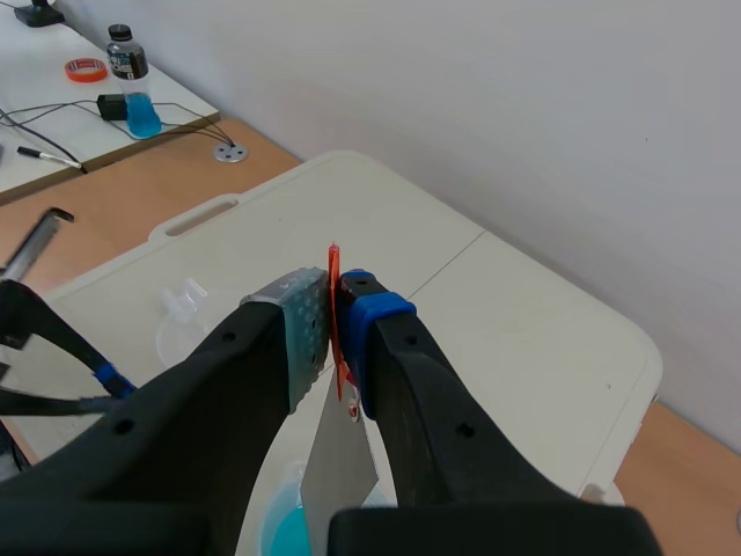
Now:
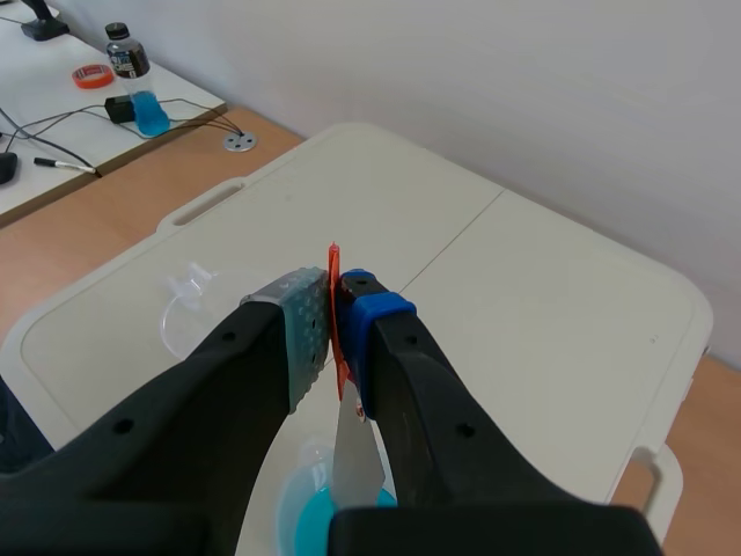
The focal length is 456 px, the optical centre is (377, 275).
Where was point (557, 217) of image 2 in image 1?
[531, 261]
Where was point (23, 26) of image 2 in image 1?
[16, 10]
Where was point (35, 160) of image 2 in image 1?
[18, 149]
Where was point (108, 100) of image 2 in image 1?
[101, 96]
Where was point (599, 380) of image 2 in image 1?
[558, 419]
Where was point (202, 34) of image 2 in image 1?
[203, 43]
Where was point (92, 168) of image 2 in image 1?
[78, 163]
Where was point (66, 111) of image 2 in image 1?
[56, 103]
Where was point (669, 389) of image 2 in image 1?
[620, 432]
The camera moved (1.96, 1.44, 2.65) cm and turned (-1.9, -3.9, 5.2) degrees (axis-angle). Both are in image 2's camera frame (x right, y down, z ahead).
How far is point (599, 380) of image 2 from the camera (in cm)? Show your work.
In image 1: (558, 419)
Lens distortion: small
Corrected for the turn = (558, 419) rotated by (1.9, 3.9, -5.2) degrees = (605, 388)
Disparity in y = 388 - 380 = 8 px, too small to triangulate
Estimated depth ≈ 42.1 cm
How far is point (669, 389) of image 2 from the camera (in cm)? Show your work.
In image 1: (620, 432)
Lens distortion: small
Corrected for the turn = (620, 432) rotated by (1.9, 3.9, -5.2) degrees = (672, 397)
Disparity in y = 397 - 389 = 8 px, too small to triangulate
Estimated depth ≈ 41.5 cm
